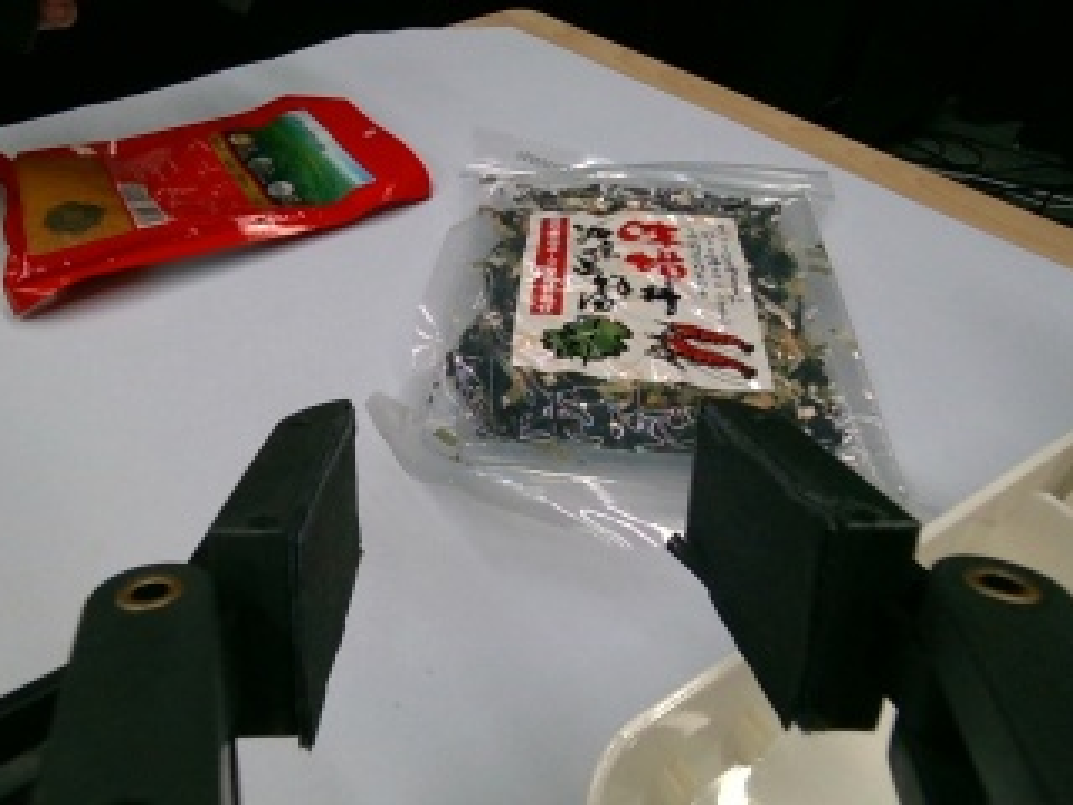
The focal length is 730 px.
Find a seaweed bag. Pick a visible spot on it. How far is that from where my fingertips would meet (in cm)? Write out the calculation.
Where the fingertips would meet: at (519, 458), depth ~ 11.2 cm
Seaweed bag: at (276, 172), depth ~ 41.9 cm
Forward = object depth - fingertip depth = 41.9 - 11.2 = 30.7 cm
Right of the fingertips ~ -11.5 cm
Down from the fingertips ~ -14.2 cm
Total distance = sqrt(forward**2 + right**2 + down**2) = sqrt(30.7**2 + (-11.5)**2 + (-14.2)**2) = 35.7 cm
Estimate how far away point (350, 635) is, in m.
0.224
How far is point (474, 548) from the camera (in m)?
0.245
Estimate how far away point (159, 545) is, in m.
0.251
